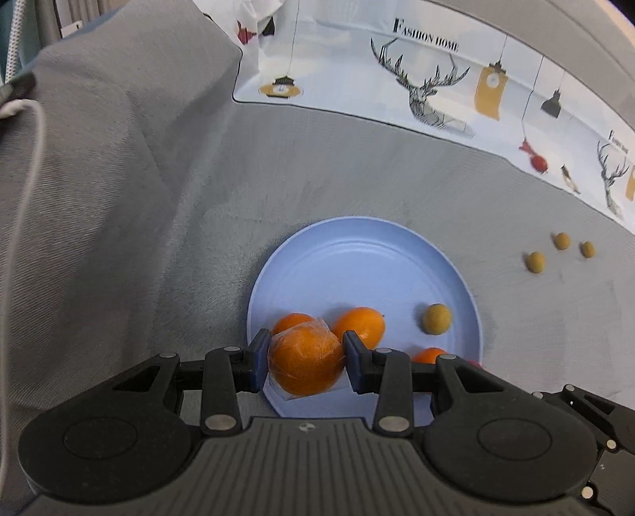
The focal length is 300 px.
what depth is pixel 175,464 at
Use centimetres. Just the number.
4.5
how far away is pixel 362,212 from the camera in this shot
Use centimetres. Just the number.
28.6
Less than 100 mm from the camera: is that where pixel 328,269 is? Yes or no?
no
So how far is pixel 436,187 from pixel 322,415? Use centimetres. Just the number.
27.9
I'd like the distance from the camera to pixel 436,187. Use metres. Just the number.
0.323
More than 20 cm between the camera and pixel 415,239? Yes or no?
yes
